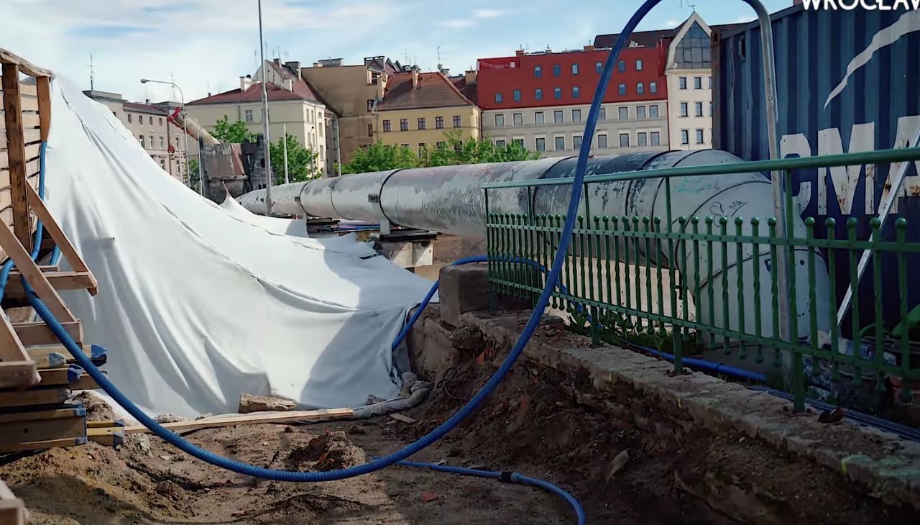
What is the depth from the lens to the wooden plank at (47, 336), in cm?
475.8
